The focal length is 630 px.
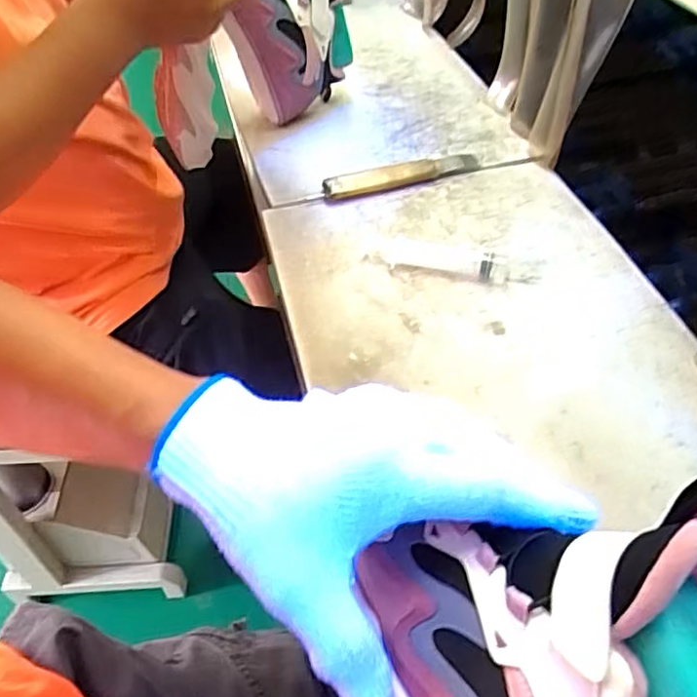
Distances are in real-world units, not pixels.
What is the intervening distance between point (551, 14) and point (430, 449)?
0.525m

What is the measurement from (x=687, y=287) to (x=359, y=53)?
0.528 m

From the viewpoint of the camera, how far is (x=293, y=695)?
0.468 metres

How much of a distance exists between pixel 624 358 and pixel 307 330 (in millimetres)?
244

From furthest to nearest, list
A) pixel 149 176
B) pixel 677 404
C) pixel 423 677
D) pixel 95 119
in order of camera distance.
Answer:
pixel 149 176 → pixel 95 119 → pixel 677 404 → pixel 423 677

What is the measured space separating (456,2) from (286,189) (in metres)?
0.495

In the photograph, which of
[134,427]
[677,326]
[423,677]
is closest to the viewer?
[423,677]

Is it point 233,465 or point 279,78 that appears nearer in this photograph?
point 233,465

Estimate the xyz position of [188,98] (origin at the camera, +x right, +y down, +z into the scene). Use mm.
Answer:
(-160, -250, 636)

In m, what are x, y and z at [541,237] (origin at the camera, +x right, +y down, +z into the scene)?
(0.174, -0.100, 0.573)

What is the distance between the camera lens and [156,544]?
1055mm

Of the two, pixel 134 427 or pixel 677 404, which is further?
pixel 677 404

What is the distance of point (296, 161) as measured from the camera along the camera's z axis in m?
0.678

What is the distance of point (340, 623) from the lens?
10.13 inches

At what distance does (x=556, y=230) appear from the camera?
578 mm

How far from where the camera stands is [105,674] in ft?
1.409

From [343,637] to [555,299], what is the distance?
35.1cm

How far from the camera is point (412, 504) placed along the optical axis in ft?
0.865

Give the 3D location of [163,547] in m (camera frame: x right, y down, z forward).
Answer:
(-0.310, 0.333, 1.060)

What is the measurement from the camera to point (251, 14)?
588 millimetres

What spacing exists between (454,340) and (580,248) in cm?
16.2

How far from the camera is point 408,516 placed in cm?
26.8

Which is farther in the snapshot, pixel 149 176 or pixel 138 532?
pixel 138 532
